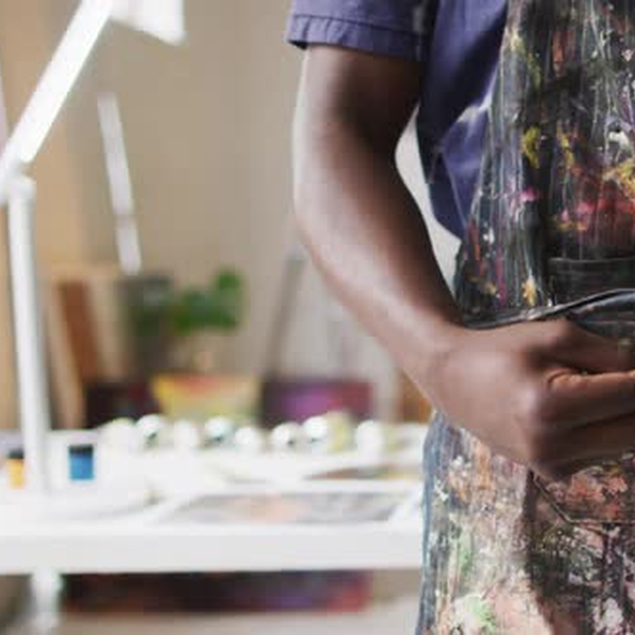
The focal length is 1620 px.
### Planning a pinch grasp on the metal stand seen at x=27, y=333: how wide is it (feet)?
0.1 ft

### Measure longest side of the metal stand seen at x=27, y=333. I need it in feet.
1.2 ft

